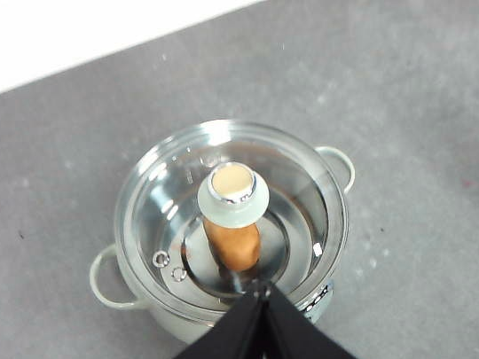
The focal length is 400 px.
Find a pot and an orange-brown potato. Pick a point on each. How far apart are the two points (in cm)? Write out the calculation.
Pot: at (172, 274), depth ~ 43.0 cm
Orange-brown potato: at (237, 245), depth ~ 43.3 cm
Offset across the image ~ 7.5 cm
Depth offset = 43.3 - 43.0 = 0.3 cm
Total distance = sqrt(offset across the image**2 + depth offset**2) = sqrt(7.5**2 + 0.3**2) = 7.5 cm
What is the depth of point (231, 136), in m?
0.477
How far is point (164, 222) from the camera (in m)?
0.471
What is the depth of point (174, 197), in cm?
47.5
